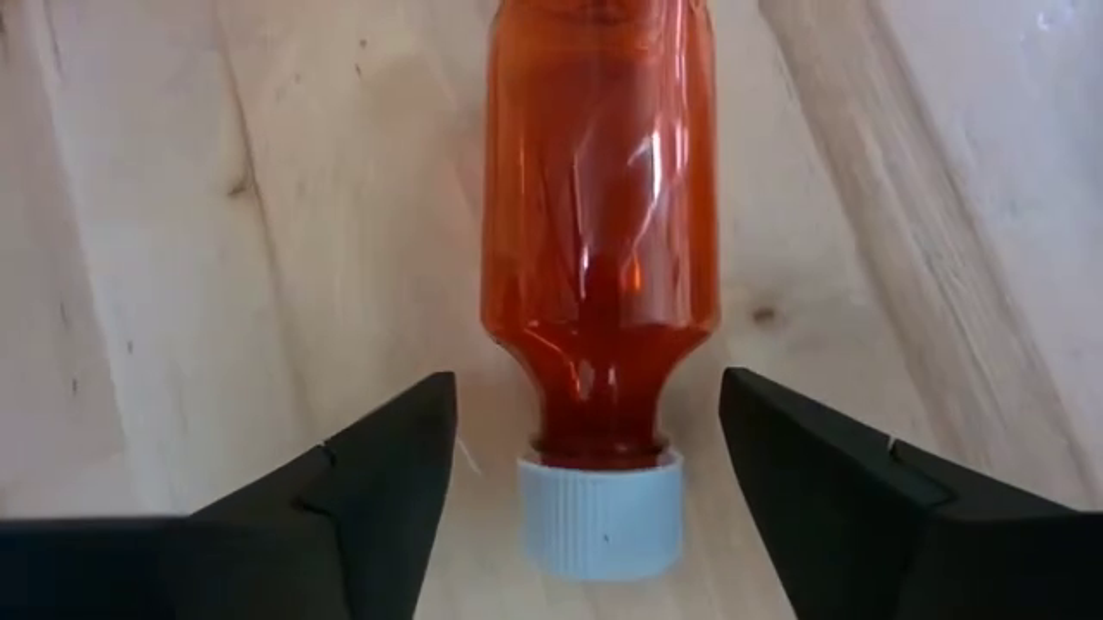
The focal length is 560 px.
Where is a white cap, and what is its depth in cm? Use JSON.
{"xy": [604, 515], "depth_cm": 8.9}
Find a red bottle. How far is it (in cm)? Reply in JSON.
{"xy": [598, 217], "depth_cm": 9.1}
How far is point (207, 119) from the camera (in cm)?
13.2
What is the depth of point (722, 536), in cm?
11.3
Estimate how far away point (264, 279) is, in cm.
12.7
